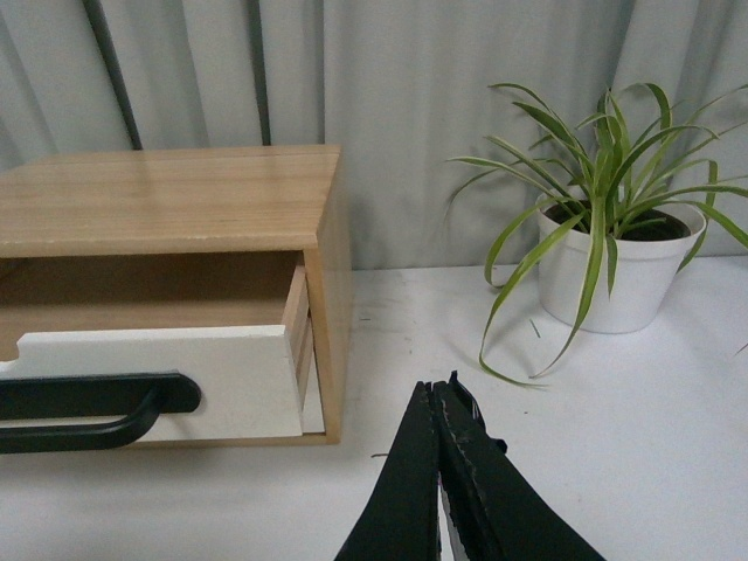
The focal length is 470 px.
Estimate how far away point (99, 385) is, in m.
0.254
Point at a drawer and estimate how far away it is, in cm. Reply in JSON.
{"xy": [223, 368], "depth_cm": 25.3}
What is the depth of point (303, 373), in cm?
29.9
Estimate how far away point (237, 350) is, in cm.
24.6
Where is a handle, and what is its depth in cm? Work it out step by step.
Pixel: (88, 409)
Endpoints: (98, 376), (102, 449)
Span in pixels = √((102 - 98)² + (449 - 376)²) = 73 px
Actual span ≈ 4.0 cm
Depth = focal length × actual span / span in pixels = 470 × 4.0 / 73 = 25.8 cm
